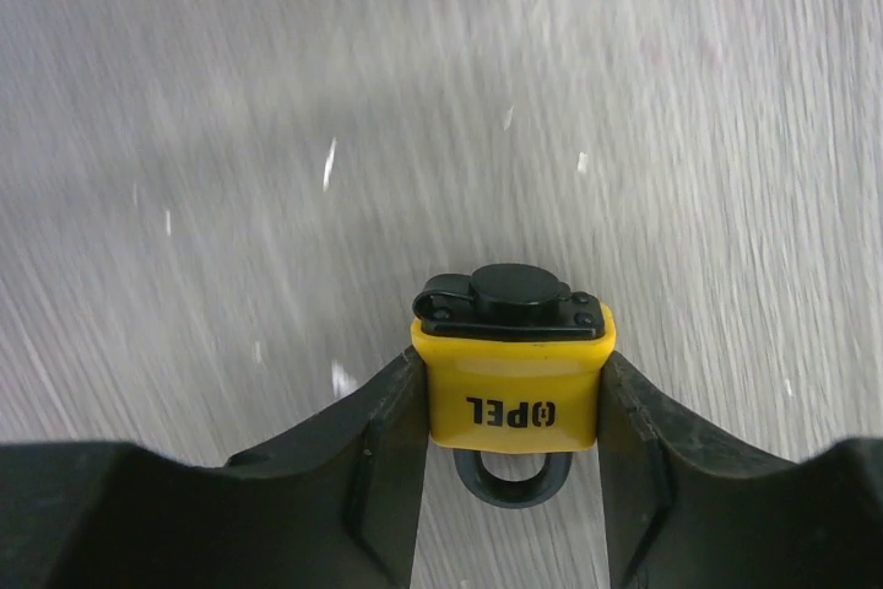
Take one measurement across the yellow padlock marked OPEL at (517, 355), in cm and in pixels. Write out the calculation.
True size ≈ 6.7 cm
Opposite edges: (499, 264), (545, 498)
Size in pixels = √((545 - 499)² + (498 - 264)²) = 238 px
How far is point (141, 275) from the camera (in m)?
0.155
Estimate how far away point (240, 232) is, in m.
0.152
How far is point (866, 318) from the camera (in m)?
0.156
